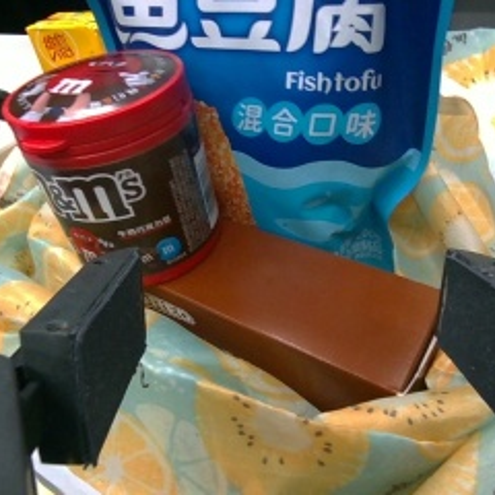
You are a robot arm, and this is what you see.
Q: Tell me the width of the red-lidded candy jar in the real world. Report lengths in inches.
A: 2.2
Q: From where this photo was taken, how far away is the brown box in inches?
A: 6.5
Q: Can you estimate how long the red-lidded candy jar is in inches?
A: 3.4
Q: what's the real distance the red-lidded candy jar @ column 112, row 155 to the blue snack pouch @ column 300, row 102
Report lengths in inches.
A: 2.9
